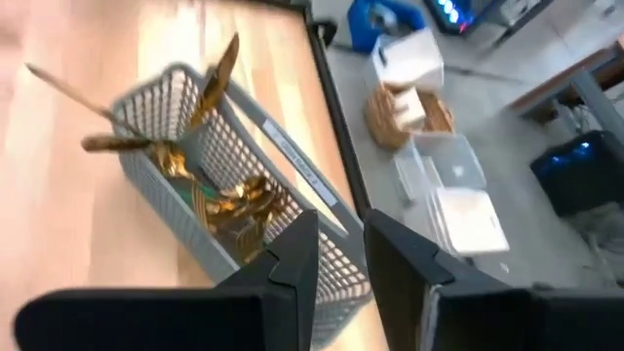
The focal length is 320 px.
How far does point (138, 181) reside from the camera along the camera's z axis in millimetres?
382

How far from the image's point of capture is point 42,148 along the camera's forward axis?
389 millimetres

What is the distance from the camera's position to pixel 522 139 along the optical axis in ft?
8.272

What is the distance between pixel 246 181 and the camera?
35.3cm

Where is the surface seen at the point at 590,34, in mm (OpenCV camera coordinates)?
(3547, -1779, 3991)

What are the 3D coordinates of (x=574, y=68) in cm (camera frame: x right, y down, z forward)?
(196.1, -78.8, 233.3)

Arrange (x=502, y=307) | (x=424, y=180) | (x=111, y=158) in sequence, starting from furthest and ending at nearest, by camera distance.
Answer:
(x=424, y=180)
(x=111, y=158)
(x=502, y=307)

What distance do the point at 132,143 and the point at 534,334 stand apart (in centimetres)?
34.5

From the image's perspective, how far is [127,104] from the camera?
12.25 inches

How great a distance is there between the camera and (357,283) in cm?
33.4

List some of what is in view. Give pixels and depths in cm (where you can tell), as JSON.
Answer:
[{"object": "pale strip", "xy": [291, 155], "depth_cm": 29.2}, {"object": "grey wire-mesh rectangular caddy", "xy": [239, 146]}]

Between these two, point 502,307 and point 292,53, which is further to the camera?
point 292,53

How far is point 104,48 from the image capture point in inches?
18.91

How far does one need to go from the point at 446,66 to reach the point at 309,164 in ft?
8.532

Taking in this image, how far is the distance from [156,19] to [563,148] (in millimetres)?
2707

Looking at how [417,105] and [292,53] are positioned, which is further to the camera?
[417,105]

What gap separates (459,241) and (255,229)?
1349 millimetres

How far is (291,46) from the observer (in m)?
0.656
